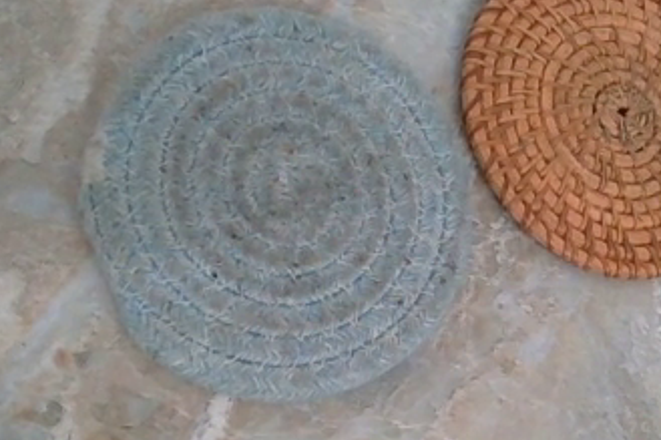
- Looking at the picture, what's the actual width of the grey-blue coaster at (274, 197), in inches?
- 4.0 in.
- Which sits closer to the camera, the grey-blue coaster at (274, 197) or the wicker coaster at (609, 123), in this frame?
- The grey-blue coaster.
